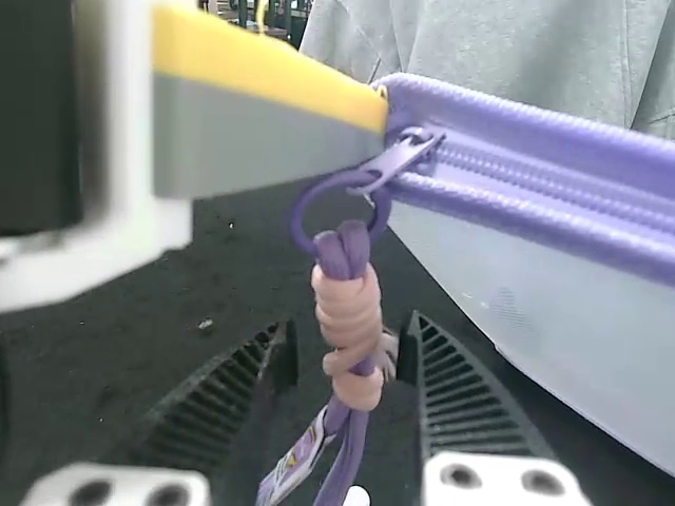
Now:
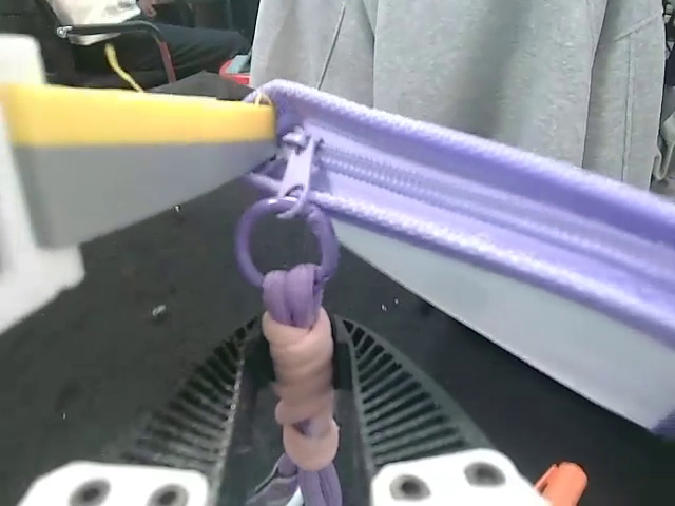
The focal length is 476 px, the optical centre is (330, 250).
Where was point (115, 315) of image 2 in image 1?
[161, 324]
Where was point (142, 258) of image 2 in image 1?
[193, 272]
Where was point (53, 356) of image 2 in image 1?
[96, 358]
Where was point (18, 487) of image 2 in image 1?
hidden
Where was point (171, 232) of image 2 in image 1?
[223, 250]
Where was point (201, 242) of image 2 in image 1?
[252, 263]
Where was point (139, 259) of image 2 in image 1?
[190, 272]
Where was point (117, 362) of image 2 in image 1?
[159, 371]
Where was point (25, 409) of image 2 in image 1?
[63, 408]
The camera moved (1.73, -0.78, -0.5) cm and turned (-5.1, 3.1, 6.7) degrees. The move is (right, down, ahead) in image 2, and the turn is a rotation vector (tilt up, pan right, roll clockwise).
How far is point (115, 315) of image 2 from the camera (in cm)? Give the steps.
Match in image 1: (161, 324)
Lens distortion: small
With the camera's turn undone = (161, 324) rotated by (5.1, -3.1, -6.7) degrees = (141, 303)
Shift in x = 141 − 115 = 26 px
Pixels from centre = 141 − 330 = -189 px
Depth = (focal length × move right − pixels from centre × move ahead) / shift = (476 × 1.73 − (-189) × (-0.5)) / 26 = (823.48 − 94.5) / 26 = 728.98 / 26 = 28.0 cm
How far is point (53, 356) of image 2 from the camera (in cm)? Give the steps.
Match in image 1: (96, 358)
Lens distortion: small
With the camera's turn undone = (96, 358) rotated by (5.1, -3.1, -6.7) degrees = (80, 345)
Shift in x = 80 − 53 = 27 px
Pixels from centre = 80 − 330 = -250 px
Depth = (focal length × move right − pixels from centre × move ahead) / shift = (476 × 1.73 − (-250) × (-0.5)) / 27 = (823.48 − 125) / 27 = 698.48 / 27 = 25.9 cm
